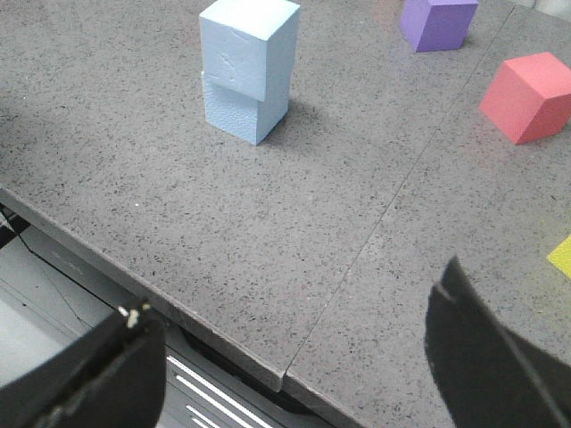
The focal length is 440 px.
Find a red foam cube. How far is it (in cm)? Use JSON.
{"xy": [526, 102], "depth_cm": 42.6}
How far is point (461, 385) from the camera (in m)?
0.096
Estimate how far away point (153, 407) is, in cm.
10.8
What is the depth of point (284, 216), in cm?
37.5
